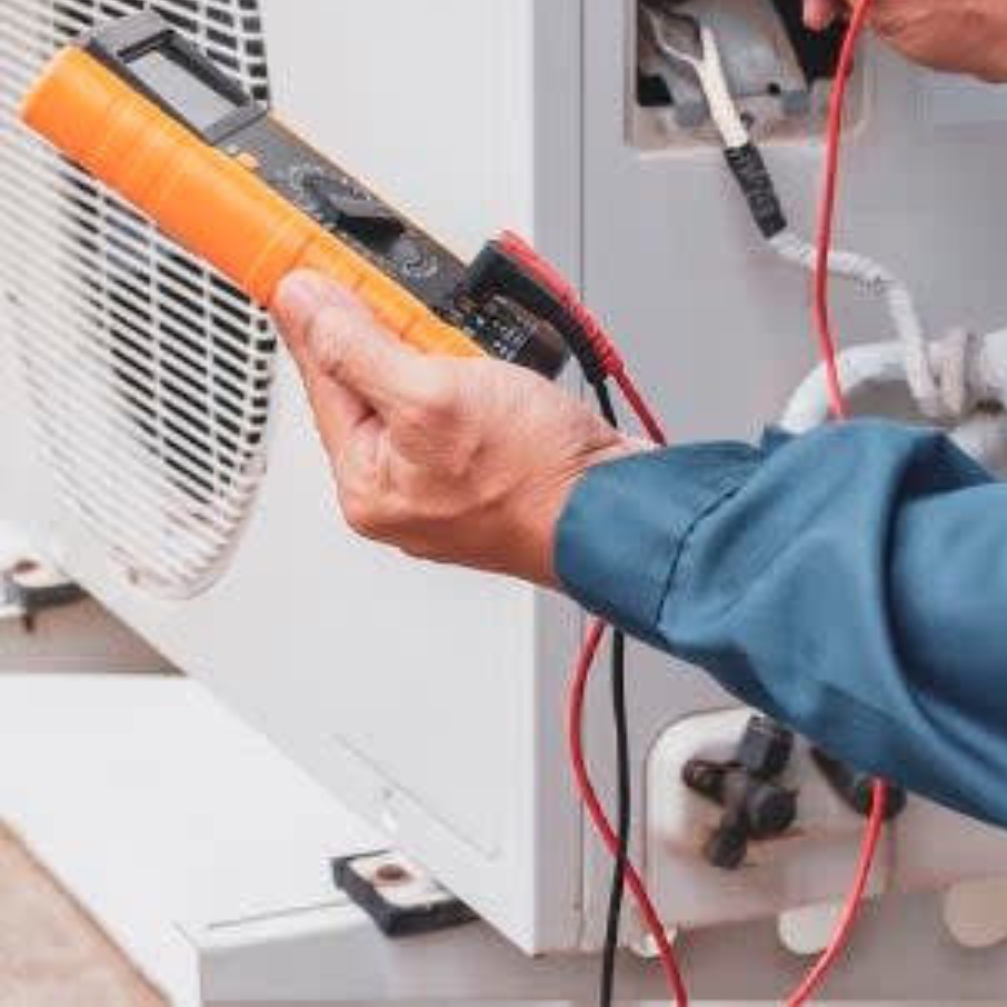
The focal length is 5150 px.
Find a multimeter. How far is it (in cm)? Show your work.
Location: (261, 191)
Endpoints: (55, 65), (555, 371)
Apparent size = √((555 - 55)² + (371 - 65)²) = 586 px
Actual size ≈ 18.0 cm
Depth = focal length · actual size / apparent size = 5150 · 18.0 / 586 = 158.2 cm
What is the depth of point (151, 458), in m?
1.953
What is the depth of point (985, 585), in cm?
140.6
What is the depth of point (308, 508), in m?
1.809
